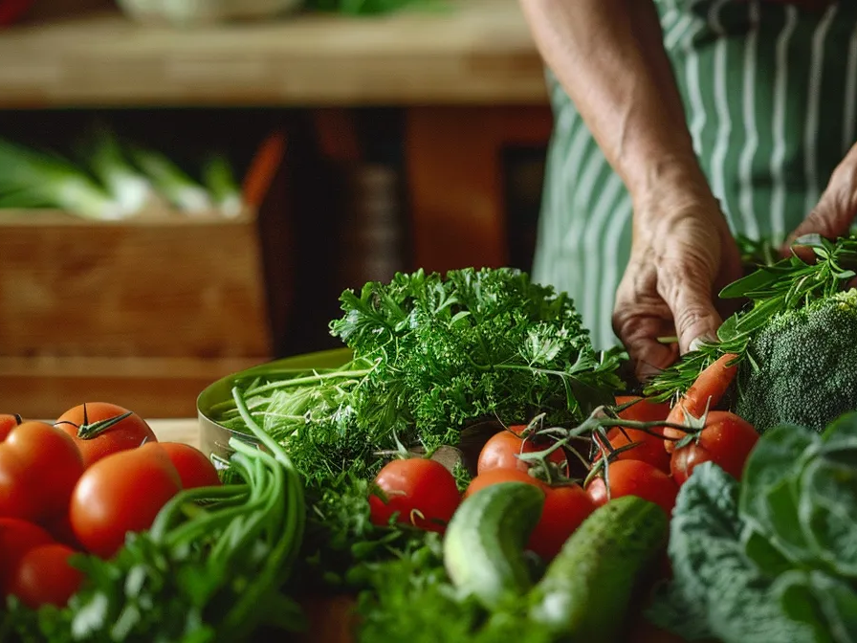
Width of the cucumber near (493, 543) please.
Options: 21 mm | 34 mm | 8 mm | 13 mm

34 mm

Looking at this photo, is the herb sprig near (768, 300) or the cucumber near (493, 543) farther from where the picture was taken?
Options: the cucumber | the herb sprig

the herb sprig

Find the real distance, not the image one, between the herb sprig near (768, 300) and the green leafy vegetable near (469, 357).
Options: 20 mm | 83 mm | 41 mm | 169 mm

169 mm

